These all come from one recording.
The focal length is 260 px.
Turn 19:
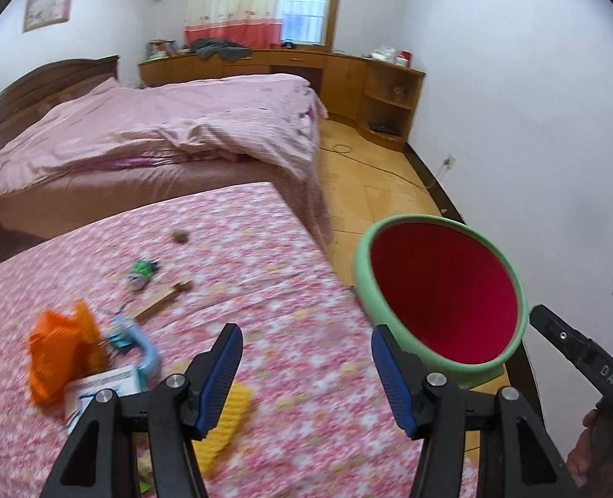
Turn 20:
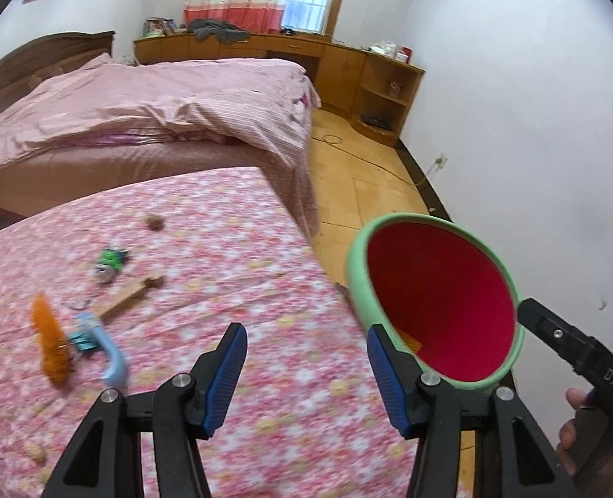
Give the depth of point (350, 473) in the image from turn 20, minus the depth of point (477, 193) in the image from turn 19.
-100.8 cm
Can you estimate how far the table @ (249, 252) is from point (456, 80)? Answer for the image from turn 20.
177.6 cm
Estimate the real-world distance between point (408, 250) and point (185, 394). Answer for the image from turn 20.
34.8 cm
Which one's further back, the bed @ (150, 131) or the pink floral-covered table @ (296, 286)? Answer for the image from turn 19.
The bed
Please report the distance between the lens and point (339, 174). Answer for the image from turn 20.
159.8 cm
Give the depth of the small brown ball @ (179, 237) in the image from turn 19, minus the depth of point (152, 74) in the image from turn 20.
-89.7 cm
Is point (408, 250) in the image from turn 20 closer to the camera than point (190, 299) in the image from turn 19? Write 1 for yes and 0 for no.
0
